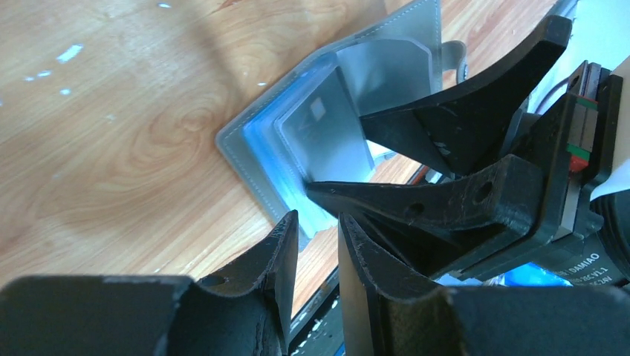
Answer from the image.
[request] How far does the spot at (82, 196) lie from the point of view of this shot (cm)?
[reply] 12.5 cm.
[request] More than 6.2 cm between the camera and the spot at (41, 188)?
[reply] Yep.
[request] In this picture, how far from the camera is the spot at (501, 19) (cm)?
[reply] 33.8 cm.
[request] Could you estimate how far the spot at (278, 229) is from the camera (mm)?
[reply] 118 mm.
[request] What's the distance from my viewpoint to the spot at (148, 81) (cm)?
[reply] 12.9 cm.
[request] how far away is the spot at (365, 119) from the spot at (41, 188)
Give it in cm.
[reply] 16.3 cm.
